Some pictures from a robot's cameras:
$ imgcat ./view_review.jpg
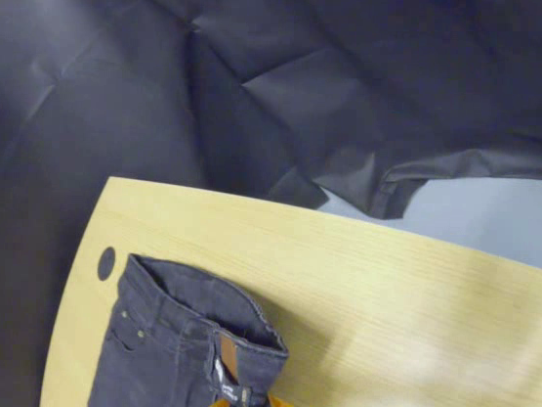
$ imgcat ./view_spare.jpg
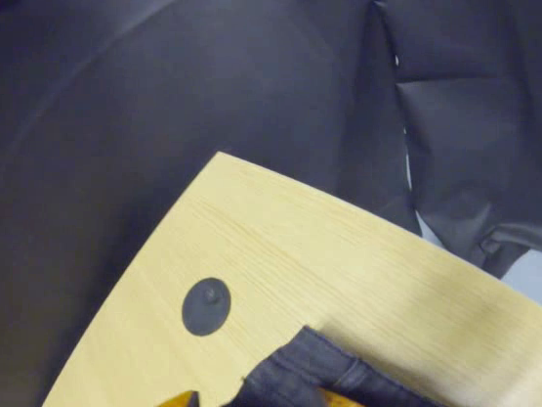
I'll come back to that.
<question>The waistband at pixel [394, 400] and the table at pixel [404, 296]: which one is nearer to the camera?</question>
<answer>The waistband.</answer>
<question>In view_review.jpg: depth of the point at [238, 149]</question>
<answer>About 78.6 centimetres.</answer>
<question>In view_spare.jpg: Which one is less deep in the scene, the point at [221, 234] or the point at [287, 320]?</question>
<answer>The point at [287, 320].</answer>
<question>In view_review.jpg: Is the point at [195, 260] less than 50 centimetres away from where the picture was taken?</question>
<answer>Yes.</answer>
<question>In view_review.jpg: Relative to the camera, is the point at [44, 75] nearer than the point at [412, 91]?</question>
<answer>Yes.</answer>
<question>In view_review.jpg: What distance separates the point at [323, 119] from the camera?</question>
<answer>About 82.3 centimetres.</answer>
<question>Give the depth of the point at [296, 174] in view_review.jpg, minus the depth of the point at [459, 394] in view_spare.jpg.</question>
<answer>93.0 centimetres.</answer>
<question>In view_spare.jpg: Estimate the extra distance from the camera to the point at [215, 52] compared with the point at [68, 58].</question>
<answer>About 10.2 centimetres.</answer>
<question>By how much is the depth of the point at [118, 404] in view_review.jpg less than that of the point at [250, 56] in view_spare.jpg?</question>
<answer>10.5 centimetres.</answer>
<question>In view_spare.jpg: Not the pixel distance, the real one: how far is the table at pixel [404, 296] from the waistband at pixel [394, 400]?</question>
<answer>About 6.8 centimetres.</answer>
